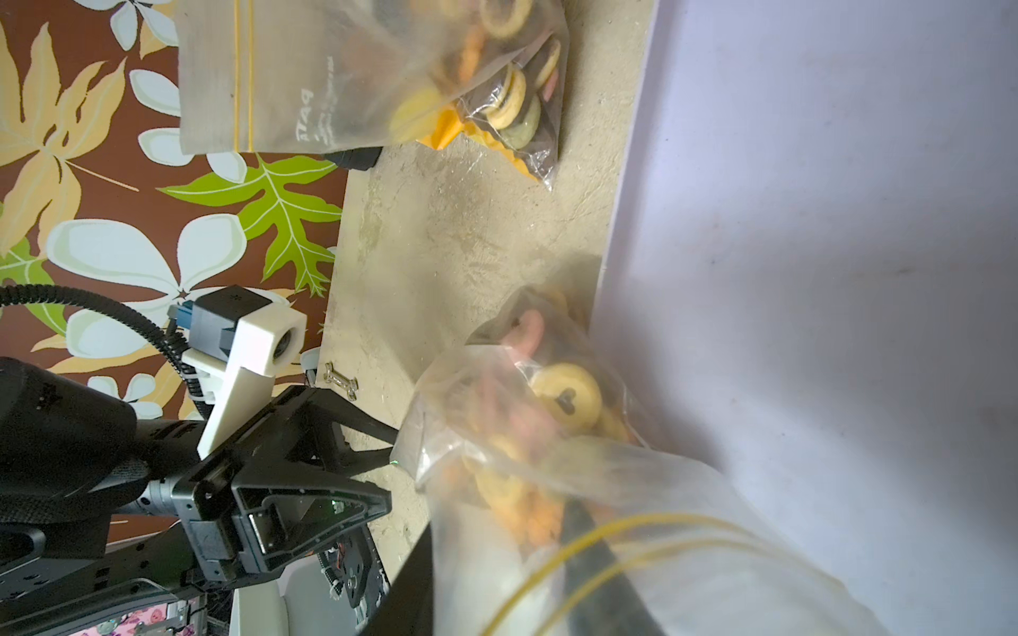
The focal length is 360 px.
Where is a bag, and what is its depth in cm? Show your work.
Position in the image: (305, 76)
Opposite edges: (180, 89), (561, 89)
Span in pixels = 561 − 180 = 381 px
Real span ≈ 17.8 cm
Depth = focal length × real span ÷ span in pixels = 360 × 17.8 ÷ 381 = 16.8 cm
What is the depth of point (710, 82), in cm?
14.9
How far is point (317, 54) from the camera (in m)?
0.169
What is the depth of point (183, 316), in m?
0.190
